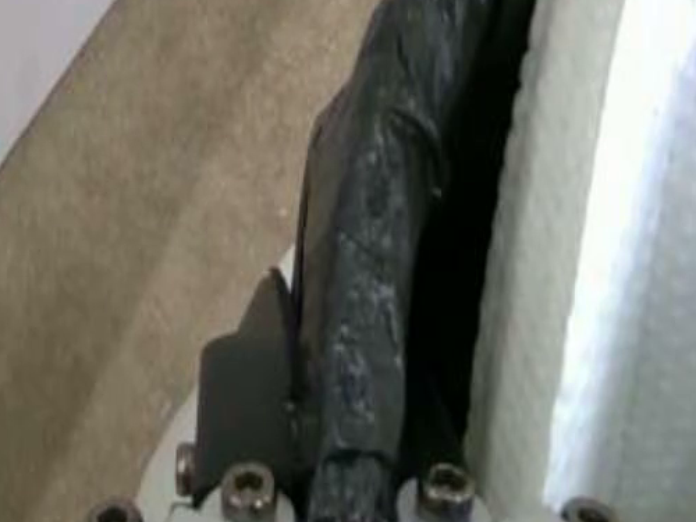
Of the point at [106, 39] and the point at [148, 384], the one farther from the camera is the point at [106, 39].
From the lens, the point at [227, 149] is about 61.0 cm away.
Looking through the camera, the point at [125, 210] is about 54.9 cm away.
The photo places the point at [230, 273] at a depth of 56.5 cm.
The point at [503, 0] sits 13.9 cm from the camera.
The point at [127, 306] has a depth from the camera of 51.9 cm.
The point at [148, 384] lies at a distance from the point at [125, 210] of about 11.7 cm.
